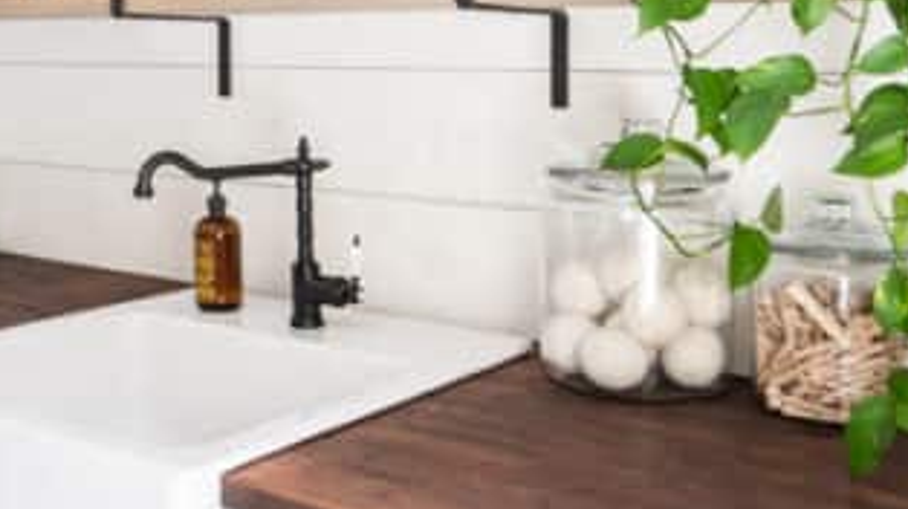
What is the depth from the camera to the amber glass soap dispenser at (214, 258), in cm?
194.8
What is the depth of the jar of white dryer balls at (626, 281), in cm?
156.1
